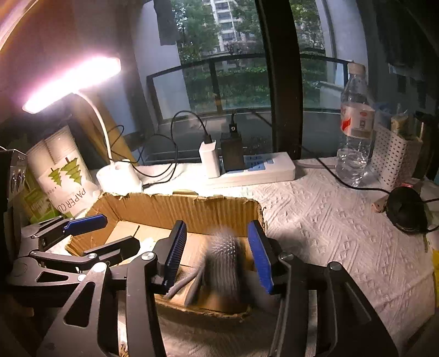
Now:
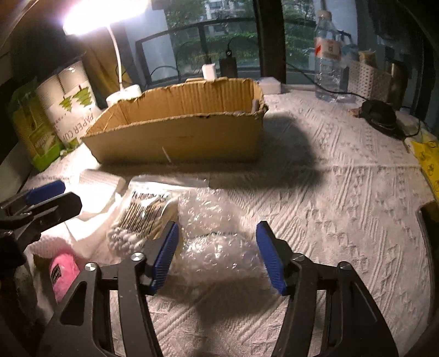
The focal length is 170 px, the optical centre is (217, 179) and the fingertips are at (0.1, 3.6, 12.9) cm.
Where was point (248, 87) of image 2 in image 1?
[250, 208]
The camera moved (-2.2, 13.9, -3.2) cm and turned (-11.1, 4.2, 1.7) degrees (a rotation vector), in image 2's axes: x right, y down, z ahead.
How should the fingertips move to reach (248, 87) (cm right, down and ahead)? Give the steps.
Same point in image 1: (250, 208)
Lens distortion: too large to triangulate
Depth: about 23.4 cm
Right of the camera: about 4.9 cm
Down from the camera: about -14.4 cm
From the fingertips = (right, down, depth) - fingertips = (4.9, -14.4, 23.4) - (0.1, 3.6, 12.9) = (4.8, -18.0, 10.5) cm
Between the fingers? no
